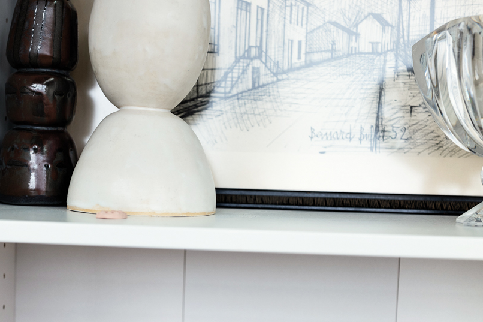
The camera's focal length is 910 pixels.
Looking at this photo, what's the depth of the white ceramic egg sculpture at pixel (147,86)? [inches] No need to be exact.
34 in
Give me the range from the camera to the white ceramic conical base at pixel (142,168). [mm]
847 mm
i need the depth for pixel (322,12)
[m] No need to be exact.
0.98 m
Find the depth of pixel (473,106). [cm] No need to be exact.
84 cm
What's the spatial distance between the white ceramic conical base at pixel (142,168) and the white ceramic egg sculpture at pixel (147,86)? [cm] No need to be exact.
9 cm
